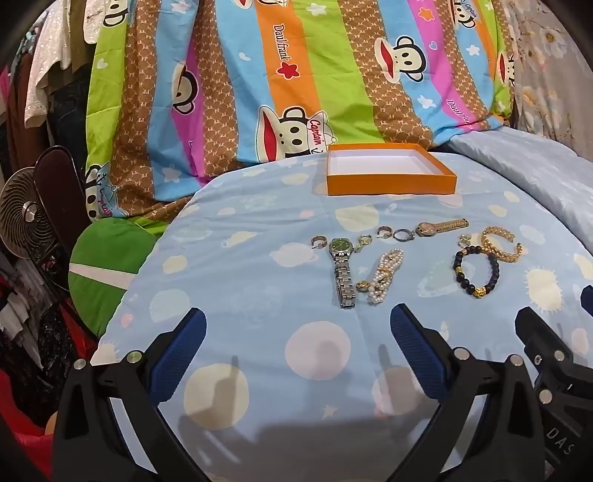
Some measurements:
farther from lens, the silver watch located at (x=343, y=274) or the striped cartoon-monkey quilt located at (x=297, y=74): The striped cartoon-monkey quilt.
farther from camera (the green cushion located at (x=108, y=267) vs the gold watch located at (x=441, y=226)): The green cushion.
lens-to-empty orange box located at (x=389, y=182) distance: 30.2 cm.
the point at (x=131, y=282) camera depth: 23.4 cm.
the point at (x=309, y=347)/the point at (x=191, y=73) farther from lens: The point at (x=191, y=73).
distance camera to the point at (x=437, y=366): 6.2 cm.
